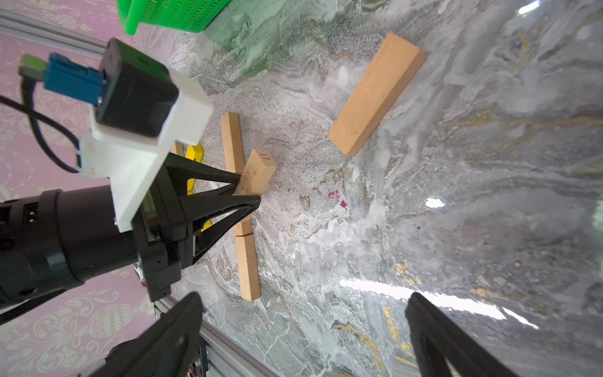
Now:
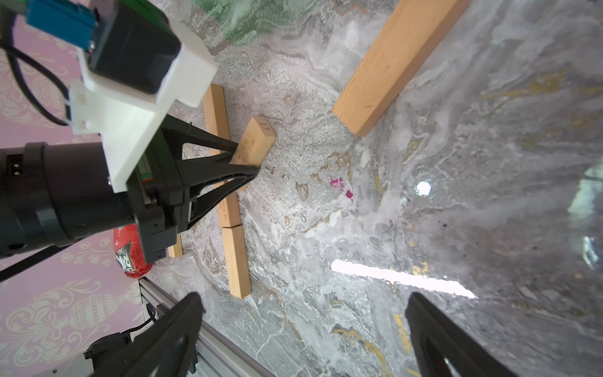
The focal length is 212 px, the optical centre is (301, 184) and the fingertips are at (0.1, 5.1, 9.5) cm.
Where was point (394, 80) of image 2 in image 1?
[373, 113]
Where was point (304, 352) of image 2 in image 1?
[308, 349]
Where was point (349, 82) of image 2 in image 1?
[340, 114]
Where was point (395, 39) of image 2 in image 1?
[373, 83]
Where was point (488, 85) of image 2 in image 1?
[443, 117]
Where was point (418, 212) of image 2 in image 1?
[398, 217]
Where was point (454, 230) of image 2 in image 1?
[426, 231]
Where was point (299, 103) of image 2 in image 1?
[302, 128]
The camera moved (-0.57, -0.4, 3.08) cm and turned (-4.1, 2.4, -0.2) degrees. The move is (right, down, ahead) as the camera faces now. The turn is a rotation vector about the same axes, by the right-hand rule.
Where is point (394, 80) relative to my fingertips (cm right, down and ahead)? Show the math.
Match in image 1: (373, 113)
Lens distortion: small
Without the rotation = (373, 113) rotated by (4.1, -2.4, 0.2) degrees = (365, 97)
Shift in x = 365 - 394 = -29 px
Pixels from centre = 365 - 301 = 64 px
Depth = (focal length × move right - pixels from centre × move ahead) / shift = (212 × (-0.57) - 64 × 3.08) / (-29) = (-120.84 - 197.12) / (-29) = -317.96 / (-29) = 11.0 cm
Right of the camera ≈ 4.9 cm
Down from the camera ≈ -5.1 cm
Offset = (right, down, depth) - fingertips = (4.9, -5.1, 11.0) - (0.1, 5.1, 9.5) = (4.8, -10.2, 1.5) cm
Between the fingers? no
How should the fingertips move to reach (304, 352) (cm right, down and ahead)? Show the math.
Match in image 1: (308, 349)
Lens distortion: small
Without the rotation = (308, 349) rotated by (4.1, -2.4, 0.2) degrees = (298, 326)
Shift in y = 326 - 352 = -26 px
Pixels from centre = 326 - 184 = 142 px
Depth = (focal length × move down - pixels from centre × move ahead) / shift = (212 × (-0.4) - 142 × 3.08) / (-26) = (-84.8 - 437.36) / (-26) = -522.16 / (-26) = 20.1 cm
Right of the camera ≈ 0.3 cm
Down from the camera ≈ 14.8 cm
Offset = (right, down, depth) - fingertips = (0.3, 14.8, 20.1) - (0.1, 5.1, 9.5) = (0.2, 9.7, 10.6) cm
Between the fingers? no
